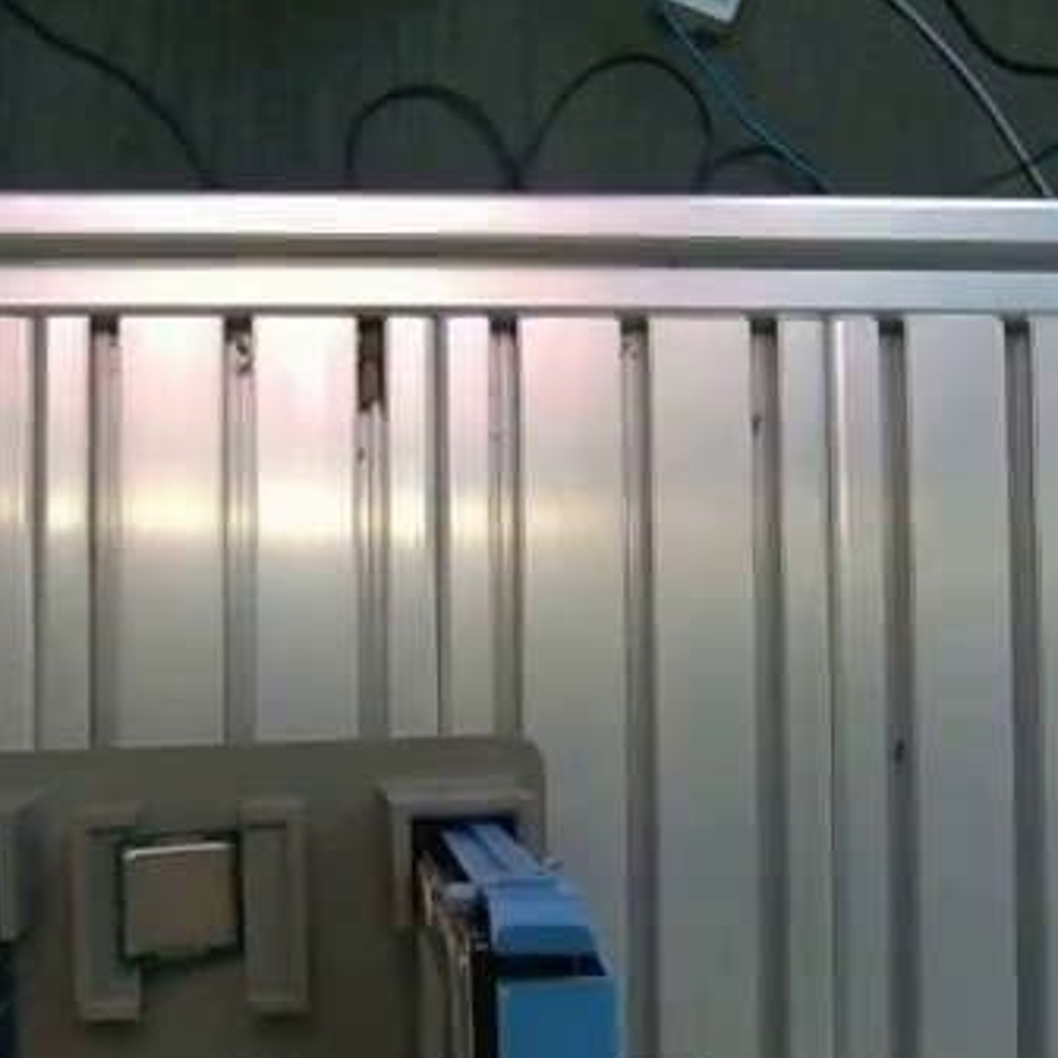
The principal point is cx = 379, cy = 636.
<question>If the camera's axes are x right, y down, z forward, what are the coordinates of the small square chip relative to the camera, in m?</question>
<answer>[-0.057, 0.074, 0.350]</answer>
